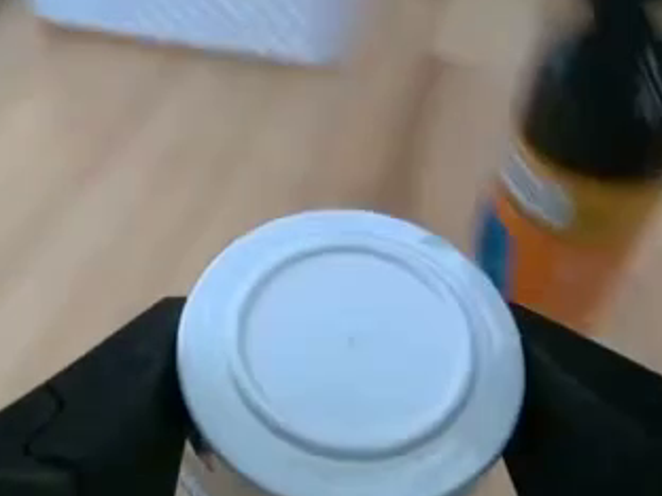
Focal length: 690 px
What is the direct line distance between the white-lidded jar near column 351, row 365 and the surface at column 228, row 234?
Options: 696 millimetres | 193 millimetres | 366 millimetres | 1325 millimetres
193 millimetres
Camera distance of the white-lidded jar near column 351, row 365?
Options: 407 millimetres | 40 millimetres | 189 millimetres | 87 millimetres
87 millimetres
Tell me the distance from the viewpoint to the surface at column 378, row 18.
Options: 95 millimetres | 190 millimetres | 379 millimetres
379 millimetres
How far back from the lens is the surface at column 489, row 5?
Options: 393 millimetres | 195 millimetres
393 millimetres
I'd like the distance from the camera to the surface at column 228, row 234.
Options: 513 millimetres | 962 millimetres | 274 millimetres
274 millimetres
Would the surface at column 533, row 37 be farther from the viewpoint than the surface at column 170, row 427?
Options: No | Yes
Yes
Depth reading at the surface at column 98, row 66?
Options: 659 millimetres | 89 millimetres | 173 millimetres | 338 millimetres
338 millimetres
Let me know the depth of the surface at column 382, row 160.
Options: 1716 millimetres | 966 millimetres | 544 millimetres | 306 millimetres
306 millimetres
